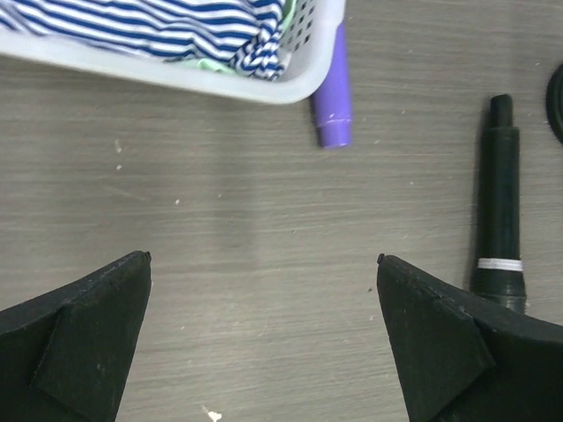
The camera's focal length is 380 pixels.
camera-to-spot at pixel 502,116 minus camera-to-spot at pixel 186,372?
approx. 6.0 cm
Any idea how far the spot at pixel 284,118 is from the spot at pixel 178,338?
approx. 21.5 cm
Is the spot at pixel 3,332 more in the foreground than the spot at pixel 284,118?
yes
